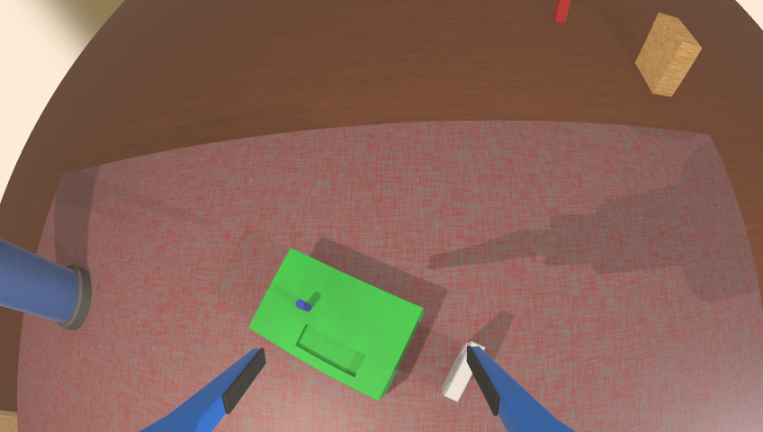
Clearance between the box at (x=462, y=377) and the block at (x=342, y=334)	3.7 cm
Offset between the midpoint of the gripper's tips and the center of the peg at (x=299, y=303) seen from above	7.1 cm
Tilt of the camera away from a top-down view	25 degrees
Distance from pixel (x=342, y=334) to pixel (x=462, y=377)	8.8 cm
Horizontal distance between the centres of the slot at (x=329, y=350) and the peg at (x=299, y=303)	3.6 cm
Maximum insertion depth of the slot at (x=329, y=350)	0.4 cm
